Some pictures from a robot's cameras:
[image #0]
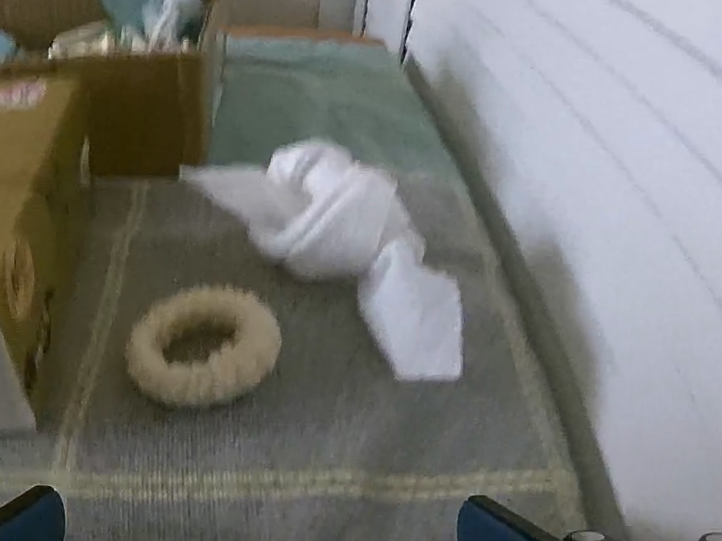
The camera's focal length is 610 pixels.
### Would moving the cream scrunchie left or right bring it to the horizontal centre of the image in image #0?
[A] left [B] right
[B]

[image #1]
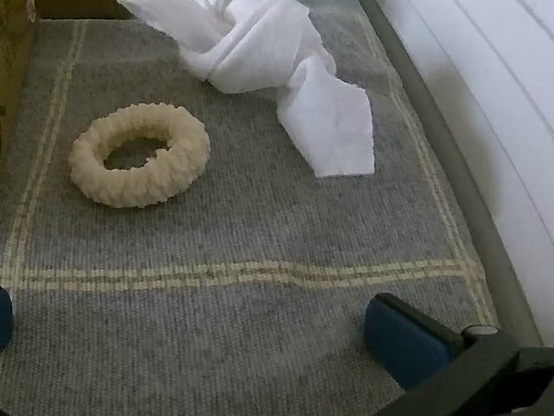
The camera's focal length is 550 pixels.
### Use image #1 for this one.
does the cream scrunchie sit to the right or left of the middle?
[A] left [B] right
[A]

